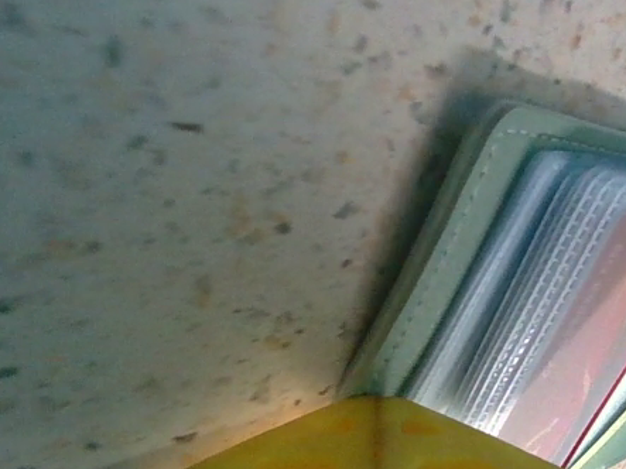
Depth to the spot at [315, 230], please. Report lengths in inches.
2.7 in.
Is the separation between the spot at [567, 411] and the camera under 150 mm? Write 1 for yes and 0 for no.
1
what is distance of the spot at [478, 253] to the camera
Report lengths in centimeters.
8.3 cm from the camera.
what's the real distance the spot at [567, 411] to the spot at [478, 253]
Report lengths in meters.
Just about 0.056 m.
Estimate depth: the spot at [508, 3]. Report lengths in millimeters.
About 67 mm.
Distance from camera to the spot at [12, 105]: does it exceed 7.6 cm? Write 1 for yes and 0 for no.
0
